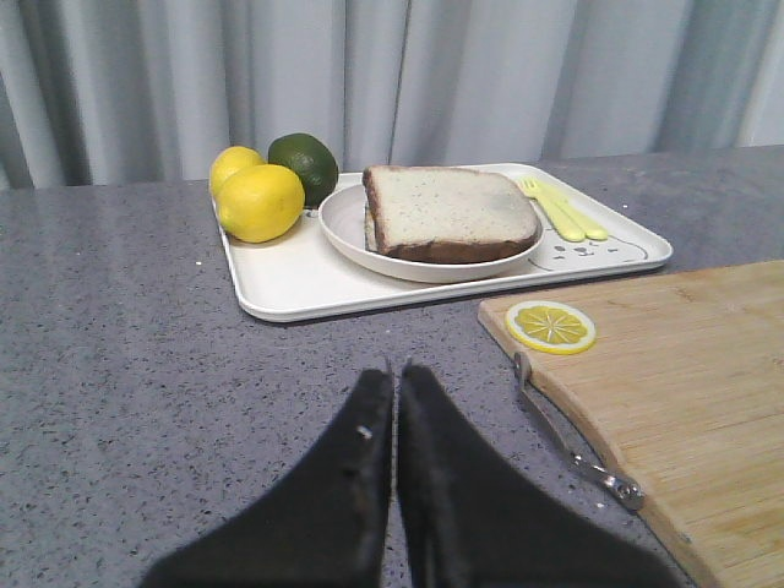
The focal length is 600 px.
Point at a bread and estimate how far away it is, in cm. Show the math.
Location: (431, 214)
Edge pixels: (368, 213), (537, 217)
Size in pixels = √((537 - 368)² + (217 - 213)²) = 169 px
Actual size ≈ 14.3 cm
Distance = focal length · actual size / size in pixels = 600 · 14.3 / 169 = 50.8 cm
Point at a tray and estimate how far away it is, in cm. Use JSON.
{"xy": [289, 278], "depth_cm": 47.5}
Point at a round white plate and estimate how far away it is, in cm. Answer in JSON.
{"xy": [341, 213], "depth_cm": 57.3}
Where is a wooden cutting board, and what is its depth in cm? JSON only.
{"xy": [674, 397], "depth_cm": 34.6}
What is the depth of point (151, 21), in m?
0.619
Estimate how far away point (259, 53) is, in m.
0.662
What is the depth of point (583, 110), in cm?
81.0
